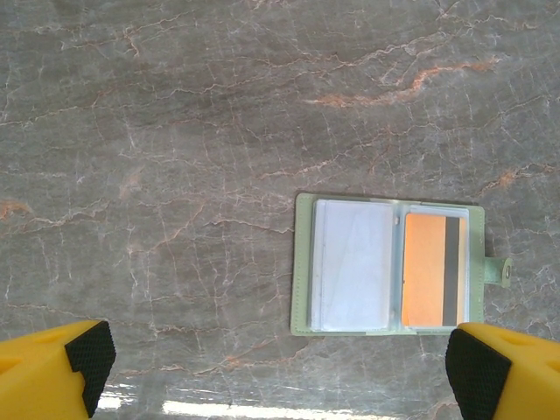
fingertips to the thin tan-orange credit card along approach axis (inches)	6.0
end effector lateral offset to the thin tan-orange credit card (inches)	right by 4.7
